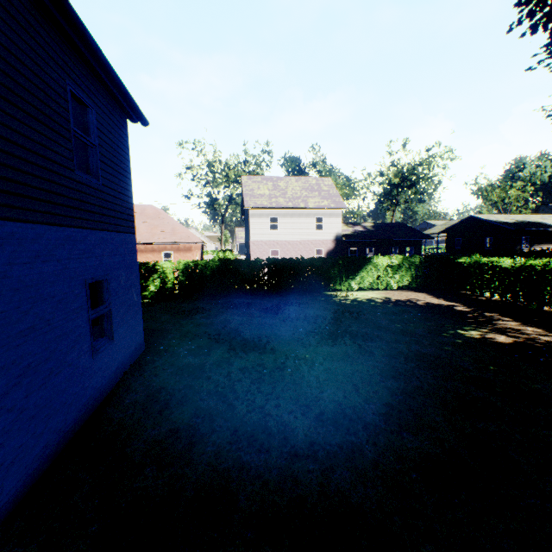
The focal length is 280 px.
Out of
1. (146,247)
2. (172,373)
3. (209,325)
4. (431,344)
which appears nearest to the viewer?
(172,373)

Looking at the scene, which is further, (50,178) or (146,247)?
(146,247)

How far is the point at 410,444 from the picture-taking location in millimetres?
4340

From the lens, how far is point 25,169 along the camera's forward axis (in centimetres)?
377

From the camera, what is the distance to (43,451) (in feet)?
12.9

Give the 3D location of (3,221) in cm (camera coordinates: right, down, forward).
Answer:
(-333, -67, 338)

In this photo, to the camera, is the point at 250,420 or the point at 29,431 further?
the point at 250,420

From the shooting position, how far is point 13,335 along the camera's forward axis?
346cm

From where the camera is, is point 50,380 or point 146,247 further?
point 146,247

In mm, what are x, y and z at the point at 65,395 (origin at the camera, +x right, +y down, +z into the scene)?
(-3417, 1936, 4473)

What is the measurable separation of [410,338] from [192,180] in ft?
132

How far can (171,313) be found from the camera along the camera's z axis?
12.9 meters

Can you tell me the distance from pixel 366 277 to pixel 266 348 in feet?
36.3

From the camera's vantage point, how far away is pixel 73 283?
4828mm

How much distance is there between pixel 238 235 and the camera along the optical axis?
76.3 meters

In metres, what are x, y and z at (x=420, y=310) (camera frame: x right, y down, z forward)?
(6.71, 1.58, 12.82)

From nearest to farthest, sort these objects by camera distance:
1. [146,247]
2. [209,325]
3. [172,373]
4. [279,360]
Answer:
[172,373] < [279,360] < [209,325] < [146,247]

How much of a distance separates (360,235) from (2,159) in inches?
1204

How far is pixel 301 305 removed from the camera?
46.3 feet

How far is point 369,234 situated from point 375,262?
15462mm

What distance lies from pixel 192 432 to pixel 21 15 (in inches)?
262

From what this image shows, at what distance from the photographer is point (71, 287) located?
4.75m

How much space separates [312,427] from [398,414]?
165 centimetres
